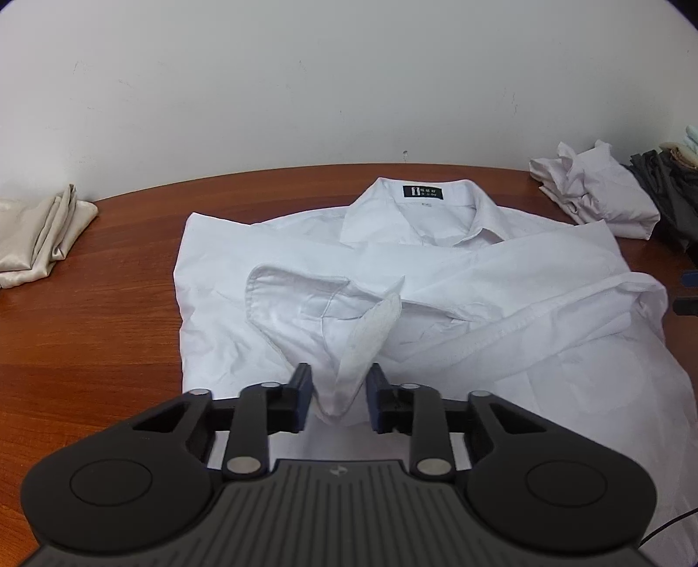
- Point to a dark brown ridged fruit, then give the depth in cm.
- I don't see any dark brown ridged fruit in this image.
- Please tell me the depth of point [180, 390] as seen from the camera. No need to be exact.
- That's 23 cm.
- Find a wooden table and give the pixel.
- [87, 340]
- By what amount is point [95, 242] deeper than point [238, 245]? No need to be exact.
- Around 9 cm, I think.
